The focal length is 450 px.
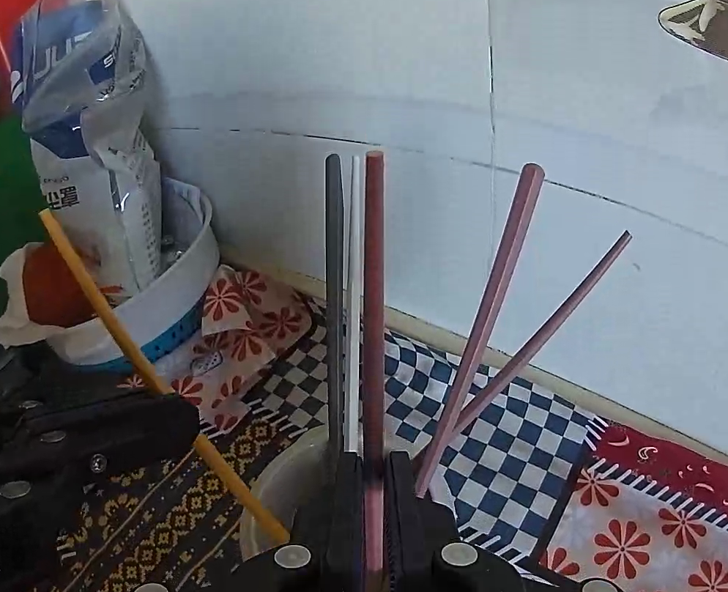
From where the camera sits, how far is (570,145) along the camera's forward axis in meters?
0.178

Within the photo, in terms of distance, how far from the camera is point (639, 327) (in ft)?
0.673

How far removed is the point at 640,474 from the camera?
0.774 feet

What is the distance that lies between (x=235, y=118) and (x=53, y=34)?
0.490 ft

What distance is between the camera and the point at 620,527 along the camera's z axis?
218mm

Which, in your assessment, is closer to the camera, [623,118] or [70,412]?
[70,412]

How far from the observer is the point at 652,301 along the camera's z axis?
0.192 meters

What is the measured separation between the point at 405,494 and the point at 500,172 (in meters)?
0.167

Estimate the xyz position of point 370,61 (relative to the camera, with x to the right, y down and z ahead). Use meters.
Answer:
(0.003, -0.122, 0.212)

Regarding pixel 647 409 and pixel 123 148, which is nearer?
pixel 647 409

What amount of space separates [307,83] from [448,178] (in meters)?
0.101

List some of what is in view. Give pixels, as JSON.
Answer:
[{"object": "cup", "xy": [269, 495]}, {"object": "pink chopstick", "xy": [373, 311]}]

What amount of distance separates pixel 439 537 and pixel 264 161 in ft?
0.952

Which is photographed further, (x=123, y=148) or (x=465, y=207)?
(x=123, y=148)

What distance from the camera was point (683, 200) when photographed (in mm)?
155

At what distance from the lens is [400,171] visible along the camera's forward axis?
24.9 centimetres

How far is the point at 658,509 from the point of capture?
0.221 metres

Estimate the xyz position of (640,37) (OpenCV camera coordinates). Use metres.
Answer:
(0.103, -0.103, 0.128)
